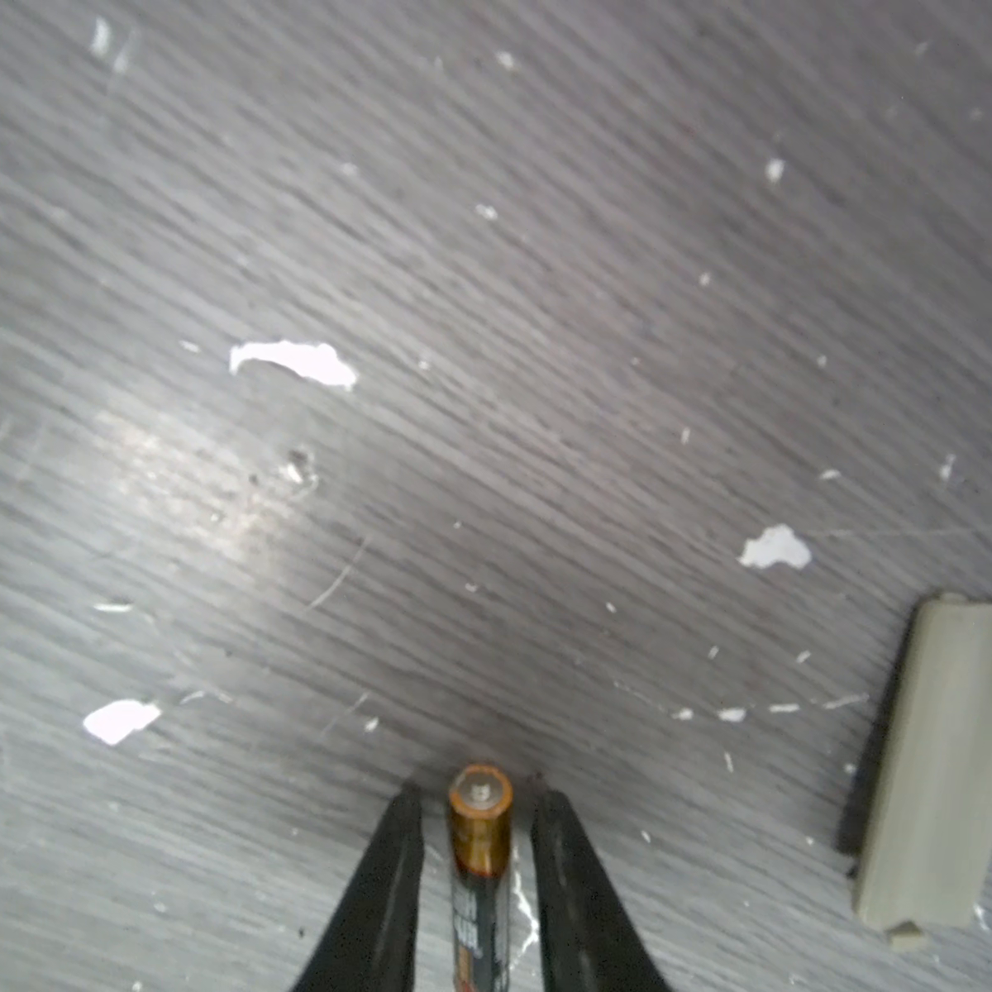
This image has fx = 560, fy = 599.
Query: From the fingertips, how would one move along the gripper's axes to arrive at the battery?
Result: 0.1 centimetres right, 0.8 centimetres up, 0.1 centimetres back
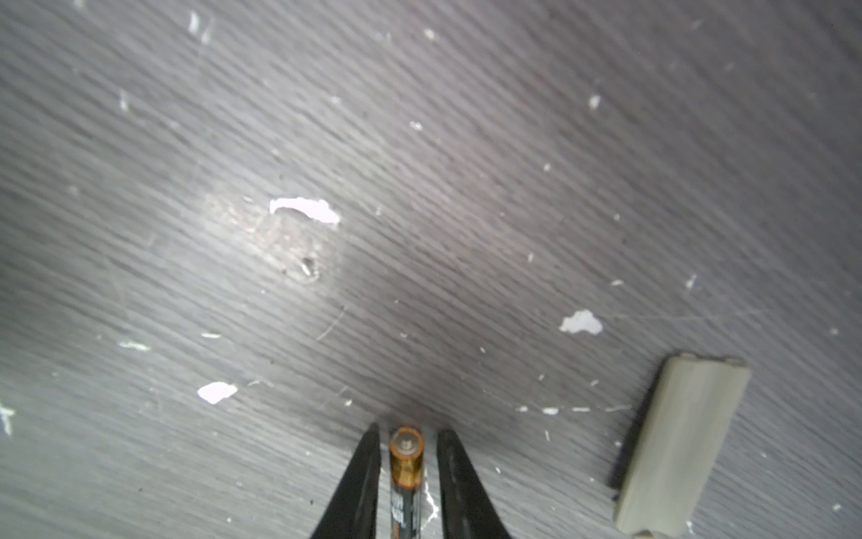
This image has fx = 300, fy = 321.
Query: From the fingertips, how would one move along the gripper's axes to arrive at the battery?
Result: 0.1 centimetres left, 0.4 centimetres up, 0.2 centimetres back
